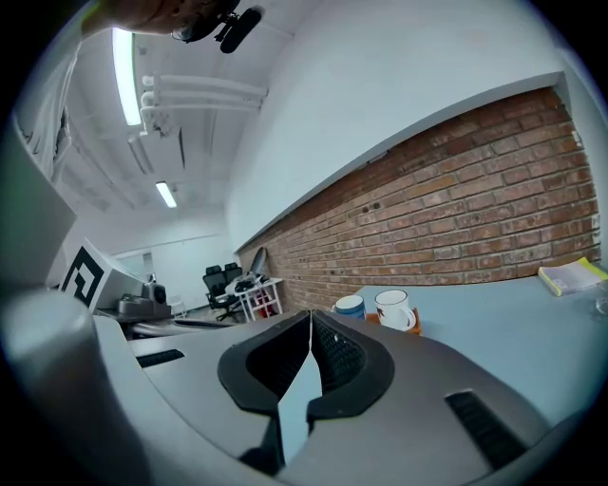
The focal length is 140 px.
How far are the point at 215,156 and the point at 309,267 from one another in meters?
2.725

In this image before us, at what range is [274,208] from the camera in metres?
1.312

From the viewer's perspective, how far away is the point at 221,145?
200.5 cm

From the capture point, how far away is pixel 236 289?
148.9cm

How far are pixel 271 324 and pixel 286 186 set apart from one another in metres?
1.126

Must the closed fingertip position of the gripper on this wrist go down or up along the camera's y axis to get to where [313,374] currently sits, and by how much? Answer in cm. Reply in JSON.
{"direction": "down", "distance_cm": 29.1}

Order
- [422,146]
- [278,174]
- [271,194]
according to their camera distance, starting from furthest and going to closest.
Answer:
1. [271,194]
2. [278,174]
3. [422,146]

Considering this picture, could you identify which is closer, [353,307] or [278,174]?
[353,307]

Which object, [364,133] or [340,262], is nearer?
[364,133]

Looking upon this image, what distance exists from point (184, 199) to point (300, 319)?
4.746 meters

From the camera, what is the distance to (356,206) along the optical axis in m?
0.791

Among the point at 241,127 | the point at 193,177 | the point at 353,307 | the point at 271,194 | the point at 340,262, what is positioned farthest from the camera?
the point at 193,177

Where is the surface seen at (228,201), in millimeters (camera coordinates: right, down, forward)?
(-2131, -1059, 3424)

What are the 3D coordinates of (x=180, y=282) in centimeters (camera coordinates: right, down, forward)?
(-358.1, 113.4, 314.4)

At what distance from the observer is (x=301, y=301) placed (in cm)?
150.4

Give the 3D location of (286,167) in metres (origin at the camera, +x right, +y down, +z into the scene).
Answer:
(-0.179, -0.579, 1.038)

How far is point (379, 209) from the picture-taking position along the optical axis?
2.250ft

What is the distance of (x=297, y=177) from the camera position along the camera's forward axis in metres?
0.947

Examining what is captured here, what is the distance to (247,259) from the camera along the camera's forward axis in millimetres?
3129

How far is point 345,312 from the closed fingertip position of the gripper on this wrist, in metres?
0.265

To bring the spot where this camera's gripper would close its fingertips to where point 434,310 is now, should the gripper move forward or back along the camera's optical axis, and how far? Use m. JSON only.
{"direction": "forward", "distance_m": 0.266}

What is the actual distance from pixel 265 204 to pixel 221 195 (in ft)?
10.340

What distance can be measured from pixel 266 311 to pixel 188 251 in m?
3.042

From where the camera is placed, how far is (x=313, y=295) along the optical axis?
129.5 centimetres

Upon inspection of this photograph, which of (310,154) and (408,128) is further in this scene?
(310,154)

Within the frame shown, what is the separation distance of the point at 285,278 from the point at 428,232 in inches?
60.06

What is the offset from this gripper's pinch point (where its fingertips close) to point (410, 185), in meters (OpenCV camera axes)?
(0.461, -0.306, 0.435)
